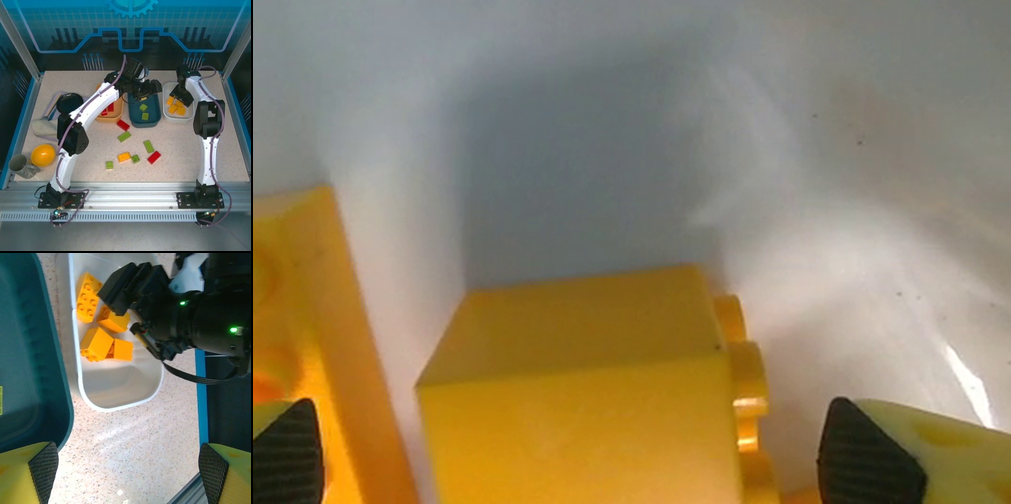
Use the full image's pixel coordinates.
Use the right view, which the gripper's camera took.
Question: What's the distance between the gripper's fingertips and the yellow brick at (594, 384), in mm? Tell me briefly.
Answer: Measured from the fingertips, the yellow brick at (594, 384) is 10 mm away.

